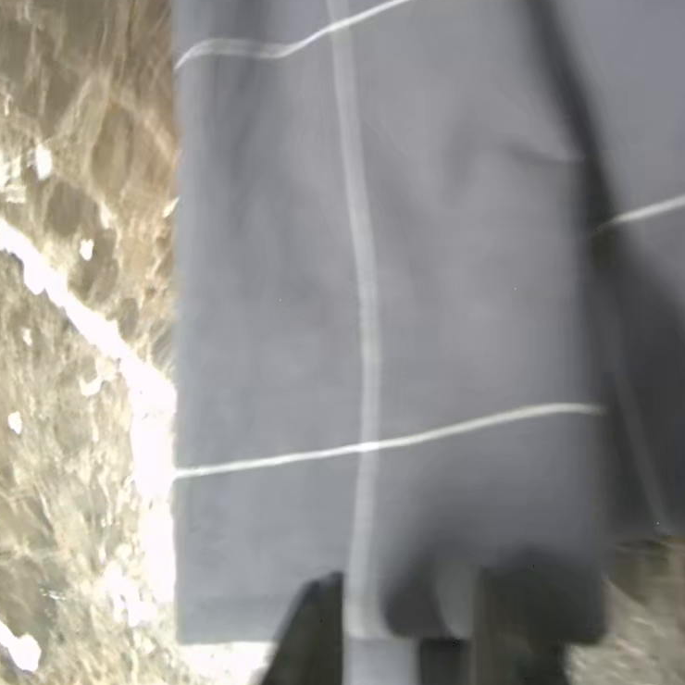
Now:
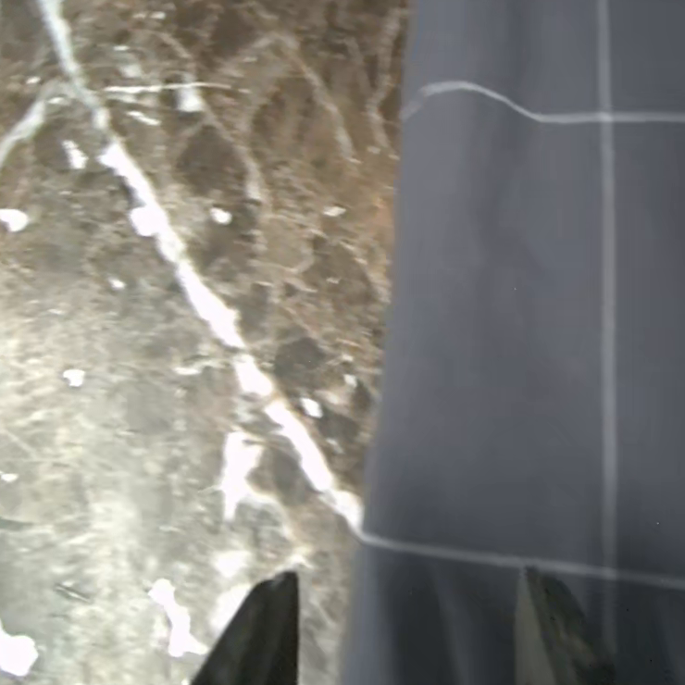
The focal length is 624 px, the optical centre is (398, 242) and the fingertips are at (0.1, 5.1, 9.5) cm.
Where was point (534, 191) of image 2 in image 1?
[282, 119]
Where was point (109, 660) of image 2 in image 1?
[89, 640]
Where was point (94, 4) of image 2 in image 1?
out of view
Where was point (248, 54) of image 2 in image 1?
[74, 110]
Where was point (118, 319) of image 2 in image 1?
[34, 368]
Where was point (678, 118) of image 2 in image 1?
[400, 0]
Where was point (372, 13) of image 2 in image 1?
[158, 22]
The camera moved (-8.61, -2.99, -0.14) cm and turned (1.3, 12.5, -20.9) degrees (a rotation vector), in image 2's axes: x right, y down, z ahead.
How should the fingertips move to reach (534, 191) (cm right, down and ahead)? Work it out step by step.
In image 1: (282, 119)
Lens distortion: small
Without the rotation = (282, 119) rotated by (-1.3, -12.5, 20.9) degrees = (191, 66)
Shift in x = 191 - 534 = -343 px
Pixels from centre = 191 - 398 = -207 px
Depth = (focal length * move right - pixels from centre * move ahead) / shift = (624 * (-8.61) - (-207) * (-0.14)) / (-343) = (-5372.64 - 28.98) / (-343) = -5401.62 / (-343) = 15.7 cm
Right of the camera = (x - centre x) * depth / focal length = (534 - 398) * 15.7 / 624 = 3.4 cm
Down from the camera = (y - centre y) * depth / focal length = (191 - 242) * 15.7 / 624 = -1.3 cm
Offset = (right, down, depth) - fingertips = (3.4, -1.3, 15.7) - (0.1, 5.1, 9.5) = (3.3, -6.4, 6.2) cm
Between the fingers? no
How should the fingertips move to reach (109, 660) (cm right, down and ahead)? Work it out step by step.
In image 1: (89, 640)
Lens distortion: small
Without the rotation = (89, 640) rotated by (-1.3, -12.5, 20.9) degrees = (-268, 543)
Shift in x = -268 - 109 = -377 px
Pixels from centre = -268 - 398 = -666 px
Depth = (focal length * move right - pixels from centre * move ahead) / shift = (624 * (-8.61) - (-666) * (-0.14)) / (-377) = (-5372.64 - 93.24) / (-377) = -5465.88 / (-377) = 14.5 cm
Right of the camera: about -6.7 cm
Down from the camera: about 9.1 cm
Offset = (right, down, depth) - fingertips = (-6.7, 9.1, 14.5) - (0.1, 5.1, 9.5) = (-6.8, 4.0, 5.0) cm
Between the fingers? no
